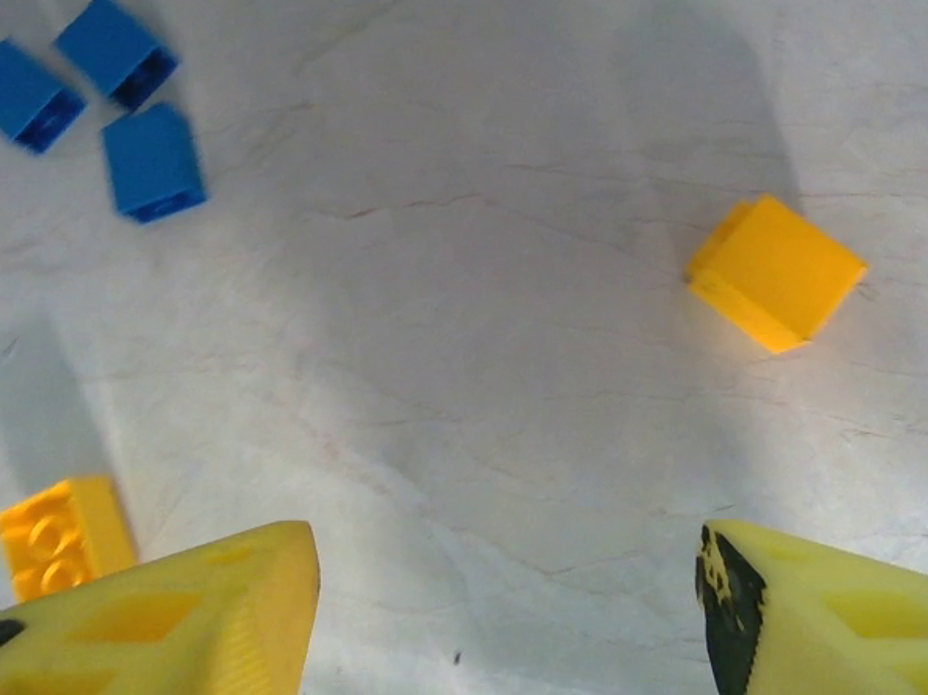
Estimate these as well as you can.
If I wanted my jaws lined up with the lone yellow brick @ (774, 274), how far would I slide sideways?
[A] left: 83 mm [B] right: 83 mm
B
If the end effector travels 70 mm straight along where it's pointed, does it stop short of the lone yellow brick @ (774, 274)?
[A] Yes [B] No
A
